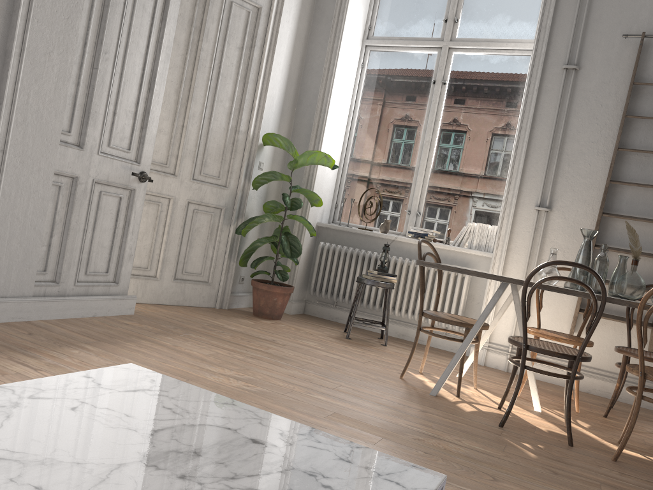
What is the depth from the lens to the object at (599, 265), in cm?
342.3
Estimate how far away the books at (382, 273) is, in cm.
493.7
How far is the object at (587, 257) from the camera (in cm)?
356.6
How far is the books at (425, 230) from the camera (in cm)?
536.4
